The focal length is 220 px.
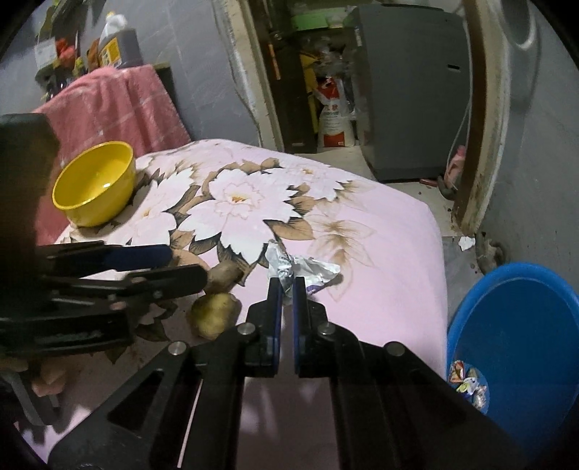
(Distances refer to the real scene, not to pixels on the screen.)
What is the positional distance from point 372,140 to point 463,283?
2.327 feet

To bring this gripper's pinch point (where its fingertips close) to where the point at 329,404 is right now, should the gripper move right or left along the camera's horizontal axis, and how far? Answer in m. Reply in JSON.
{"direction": "right", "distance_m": 0.022}

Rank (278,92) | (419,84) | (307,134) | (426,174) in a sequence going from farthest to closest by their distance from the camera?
1. (307,134)
2. (278,92)
3. (426,174)
4. (419,84)

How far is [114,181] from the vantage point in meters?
0.198

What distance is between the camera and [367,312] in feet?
0.411

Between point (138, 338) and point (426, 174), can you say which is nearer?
point (138, 338)

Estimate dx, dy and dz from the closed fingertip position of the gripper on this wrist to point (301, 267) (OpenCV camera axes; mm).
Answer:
(9, -13, 6)

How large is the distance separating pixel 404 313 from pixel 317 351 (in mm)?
83

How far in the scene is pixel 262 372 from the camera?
6.5cm

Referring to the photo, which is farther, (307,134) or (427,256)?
(307,134)

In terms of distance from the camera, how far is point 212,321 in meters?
0.130

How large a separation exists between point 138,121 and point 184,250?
39.5 centimetres

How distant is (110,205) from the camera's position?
0.681 ft

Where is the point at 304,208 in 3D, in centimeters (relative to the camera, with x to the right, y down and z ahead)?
(1.6, -1.8, 18.5)

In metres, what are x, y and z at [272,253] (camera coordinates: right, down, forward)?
(-0.008, 0.015, 0.141)

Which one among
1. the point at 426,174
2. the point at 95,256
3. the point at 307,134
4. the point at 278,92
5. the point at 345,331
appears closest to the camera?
the point at 345,331

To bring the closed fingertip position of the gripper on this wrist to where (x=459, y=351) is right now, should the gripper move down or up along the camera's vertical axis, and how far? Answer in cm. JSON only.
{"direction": "down", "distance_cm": 7.5}

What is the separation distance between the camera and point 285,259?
13.6cm

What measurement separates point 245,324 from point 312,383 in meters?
0.060

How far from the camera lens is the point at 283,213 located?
18.2 cm

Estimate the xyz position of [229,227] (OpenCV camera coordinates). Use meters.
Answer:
(-0.047, -0.002, 0.185)

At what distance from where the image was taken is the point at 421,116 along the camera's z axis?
725 mm

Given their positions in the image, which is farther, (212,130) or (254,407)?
(212,130)

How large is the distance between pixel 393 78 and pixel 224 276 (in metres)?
0.926

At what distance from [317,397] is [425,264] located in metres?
0.128

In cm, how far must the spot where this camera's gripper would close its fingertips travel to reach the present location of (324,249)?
4.6

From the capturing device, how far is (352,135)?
135.3 centimetres
